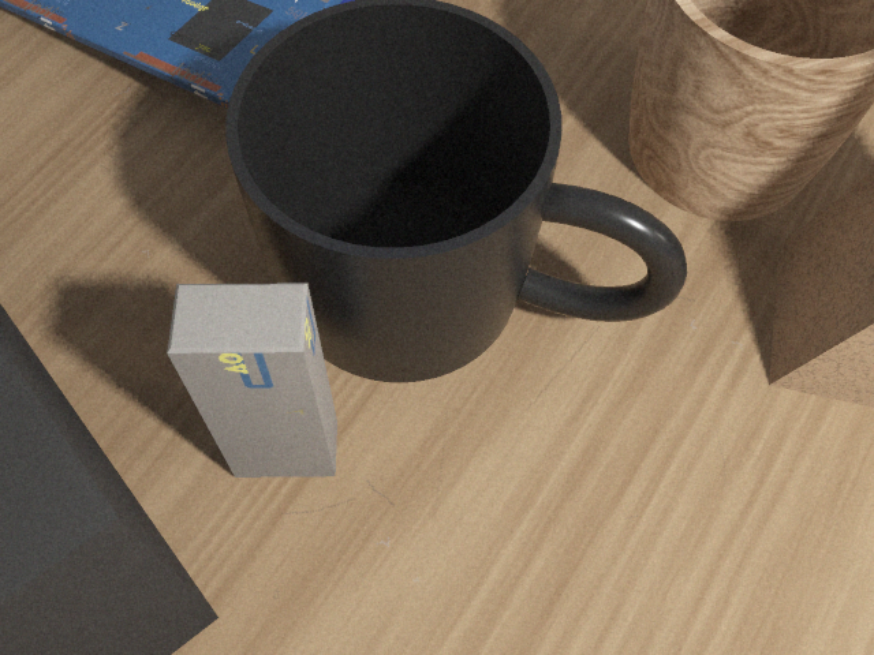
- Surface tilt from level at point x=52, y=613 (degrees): 90
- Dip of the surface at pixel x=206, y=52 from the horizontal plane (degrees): 9
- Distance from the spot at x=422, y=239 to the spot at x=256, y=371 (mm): 108
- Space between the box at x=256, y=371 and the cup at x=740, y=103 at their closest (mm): 124
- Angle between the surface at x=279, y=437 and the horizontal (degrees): 90
